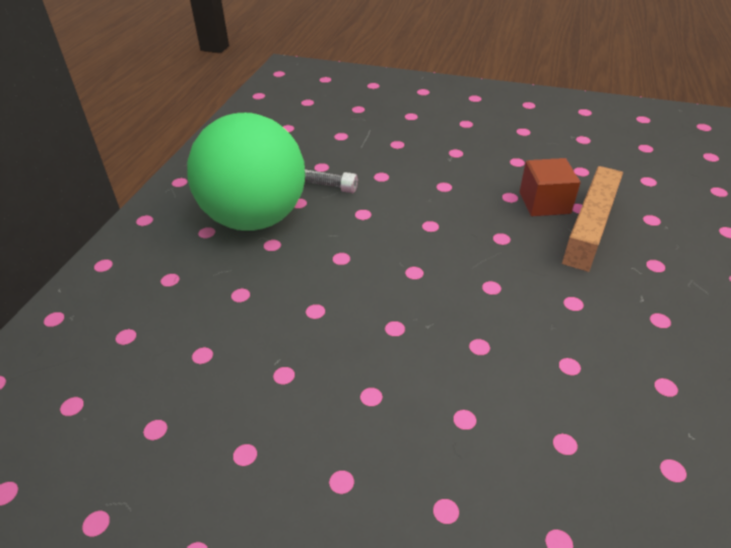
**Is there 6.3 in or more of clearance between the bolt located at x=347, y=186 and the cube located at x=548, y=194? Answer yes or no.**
no

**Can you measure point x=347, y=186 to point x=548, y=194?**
4.8 in

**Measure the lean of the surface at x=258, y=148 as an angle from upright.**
53 degrees

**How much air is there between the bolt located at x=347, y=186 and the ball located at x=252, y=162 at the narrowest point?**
0.6 in

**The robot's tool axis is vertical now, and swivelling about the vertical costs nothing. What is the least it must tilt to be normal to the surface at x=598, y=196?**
0 degrees

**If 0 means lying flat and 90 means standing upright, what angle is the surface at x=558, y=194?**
90 degrees

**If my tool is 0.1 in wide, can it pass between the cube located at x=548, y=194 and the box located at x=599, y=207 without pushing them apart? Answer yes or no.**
yes

